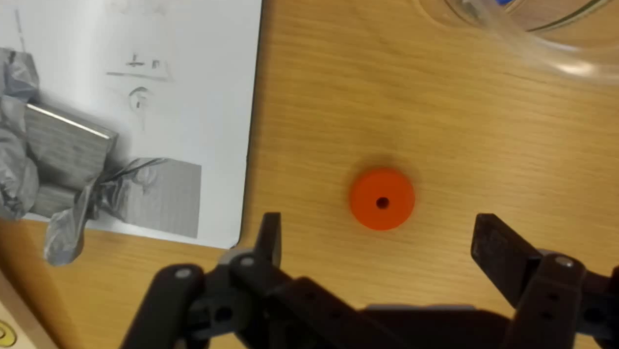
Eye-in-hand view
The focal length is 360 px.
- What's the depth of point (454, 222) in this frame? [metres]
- Maybe 0.215 metres.
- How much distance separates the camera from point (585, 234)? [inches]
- It's roughly 8.4 inches from the lens.
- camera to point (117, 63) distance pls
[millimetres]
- 191 millimetres.
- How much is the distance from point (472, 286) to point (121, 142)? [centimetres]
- My estimate is 22.9 centimetres.
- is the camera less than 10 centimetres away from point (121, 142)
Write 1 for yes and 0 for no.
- 0
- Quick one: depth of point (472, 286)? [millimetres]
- I'd say 229 millimetres.
